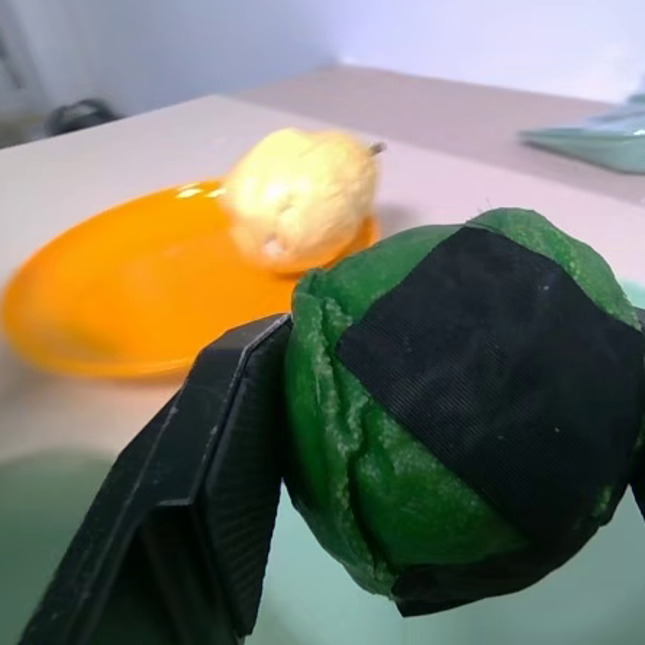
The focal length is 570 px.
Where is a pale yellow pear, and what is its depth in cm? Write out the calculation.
Position in the image: (299, 196)
Endpoints: (222, 198), (371, 203)
Size in pixels = sqrt((371 - 222)^2 + (203 - 198)^2) = 149 px
Physical size: about 7.9 cm
Depth = focal length * physical size / size in pixels = 570 * 7.9 / 149 = 30.2 cm
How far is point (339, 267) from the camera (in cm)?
8.5
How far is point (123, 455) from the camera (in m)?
0.07
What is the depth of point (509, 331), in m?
0.07
